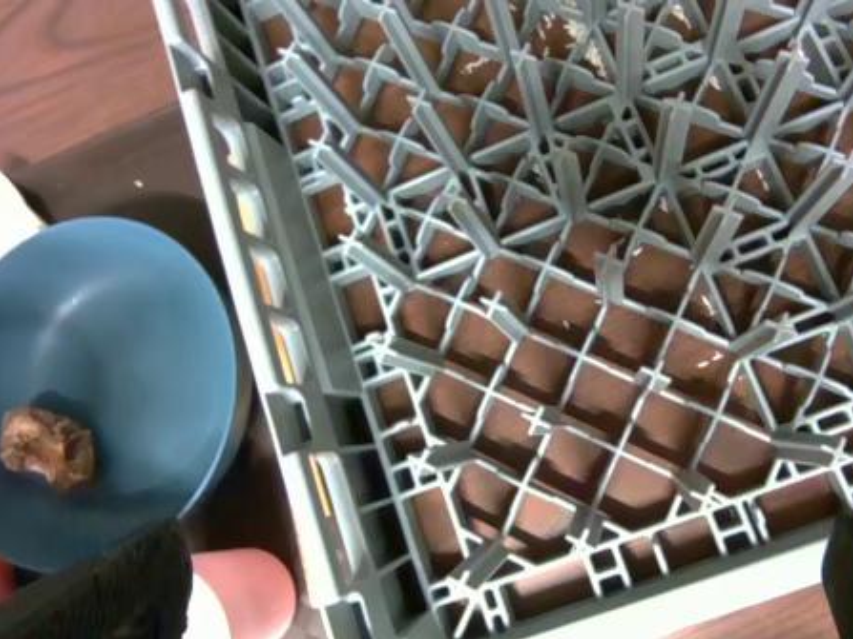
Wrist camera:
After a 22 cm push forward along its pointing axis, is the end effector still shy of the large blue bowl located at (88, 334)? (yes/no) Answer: Yes.
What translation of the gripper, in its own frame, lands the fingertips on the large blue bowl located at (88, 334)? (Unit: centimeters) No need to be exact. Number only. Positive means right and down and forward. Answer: -28, 9, 29
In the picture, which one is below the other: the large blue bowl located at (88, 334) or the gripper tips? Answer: The gripper tips.
